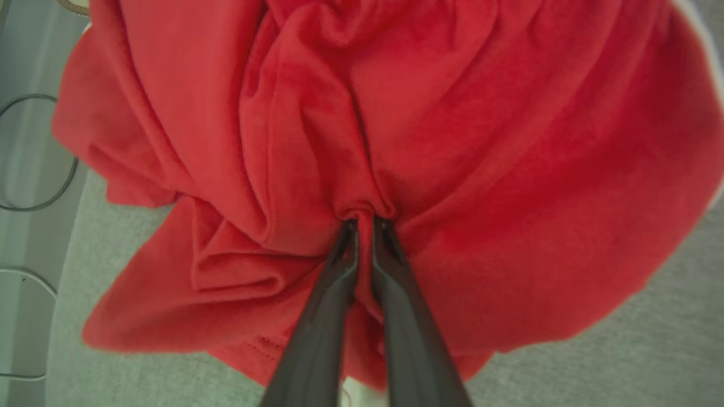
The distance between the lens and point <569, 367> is 8.7 cm.
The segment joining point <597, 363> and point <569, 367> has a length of 0.9 cm.
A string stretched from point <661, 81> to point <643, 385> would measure 9.9 cm.
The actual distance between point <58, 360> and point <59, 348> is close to 0.6 cm.
